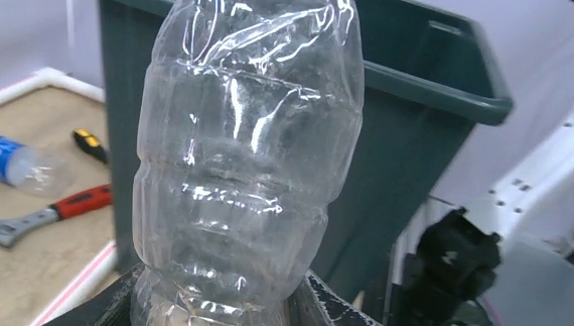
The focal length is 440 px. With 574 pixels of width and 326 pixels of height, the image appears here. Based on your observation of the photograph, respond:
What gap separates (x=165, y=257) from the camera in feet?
0.334

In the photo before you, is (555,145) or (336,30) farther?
(555,145)

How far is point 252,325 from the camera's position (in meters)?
0.104

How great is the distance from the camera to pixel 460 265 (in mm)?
498

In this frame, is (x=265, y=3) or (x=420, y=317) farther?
(x=420, y=317)

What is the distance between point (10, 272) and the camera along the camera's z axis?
18.32 inches

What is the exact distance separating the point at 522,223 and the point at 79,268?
507 mm

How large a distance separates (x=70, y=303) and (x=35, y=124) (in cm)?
40.5

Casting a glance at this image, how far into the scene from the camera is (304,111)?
0.105m

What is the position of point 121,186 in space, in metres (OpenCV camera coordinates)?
(-0.163, 0.023, 0.411)

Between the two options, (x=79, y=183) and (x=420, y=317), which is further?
(x=79, y=183)

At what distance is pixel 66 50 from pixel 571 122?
88.9 centimetres

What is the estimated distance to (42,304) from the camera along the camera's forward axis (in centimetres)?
44.4

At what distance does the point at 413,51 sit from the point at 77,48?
0.721 metres

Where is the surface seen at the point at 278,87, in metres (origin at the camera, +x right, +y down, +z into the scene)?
(-0.002, -0.017, 0.103)

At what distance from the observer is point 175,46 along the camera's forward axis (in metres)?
0.103

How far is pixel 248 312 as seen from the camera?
10.3 cm
